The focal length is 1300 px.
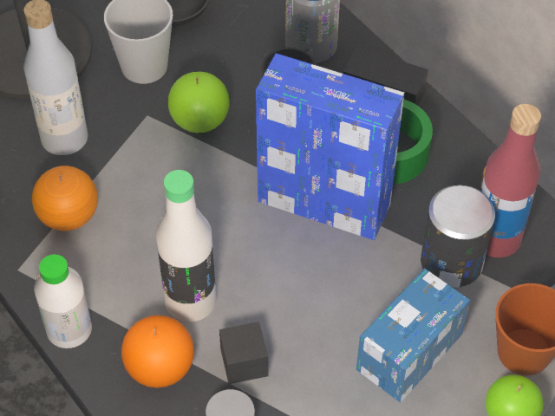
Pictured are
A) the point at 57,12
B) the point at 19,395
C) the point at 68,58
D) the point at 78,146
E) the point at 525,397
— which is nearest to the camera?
the point at 525,397

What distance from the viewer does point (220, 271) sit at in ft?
5.06

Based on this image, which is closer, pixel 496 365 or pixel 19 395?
pixel 496 365

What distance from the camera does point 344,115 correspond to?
55.31 inches

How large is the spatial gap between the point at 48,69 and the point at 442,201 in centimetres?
48.1

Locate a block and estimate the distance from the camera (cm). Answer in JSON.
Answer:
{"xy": [244, 353], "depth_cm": 142.6}

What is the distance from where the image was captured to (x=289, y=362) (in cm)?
147.1

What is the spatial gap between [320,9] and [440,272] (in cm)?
37.6

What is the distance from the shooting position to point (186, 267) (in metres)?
1.41

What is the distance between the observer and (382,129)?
4.579 feet

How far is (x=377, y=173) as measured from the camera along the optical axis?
146.0 centimetres

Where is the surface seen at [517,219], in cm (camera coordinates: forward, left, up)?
(149.2, -27.4, -1.3)

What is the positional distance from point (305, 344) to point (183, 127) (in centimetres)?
33.4

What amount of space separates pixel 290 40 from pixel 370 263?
339mm

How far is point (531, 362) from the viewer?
1.42 metres

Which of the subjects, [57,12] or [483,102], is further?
[483,102]

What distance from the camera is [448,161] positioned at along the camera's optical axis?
5.371 ft

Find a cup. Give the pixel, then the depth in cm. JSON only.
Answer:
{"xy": [526, 328], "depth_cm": 149.0}

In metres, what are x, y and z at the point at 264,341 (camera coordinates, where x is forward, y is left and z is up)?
(1.435, 0.015, -0.146)
